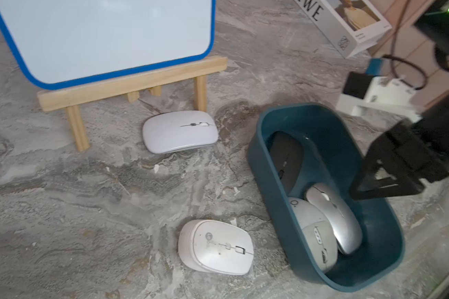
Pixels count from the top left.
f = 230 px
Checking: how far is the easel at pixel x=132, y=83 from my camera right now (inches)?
10 inches
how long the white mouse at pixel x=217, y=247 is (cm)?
10 centimeters
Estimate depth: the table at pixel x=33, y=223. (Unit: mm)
256 millimeters
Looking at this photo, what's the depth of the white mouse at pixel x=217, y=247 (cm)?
27 centimeters
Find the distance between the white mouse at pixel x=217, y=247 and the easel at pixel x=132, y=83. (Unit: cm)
20 centimeters
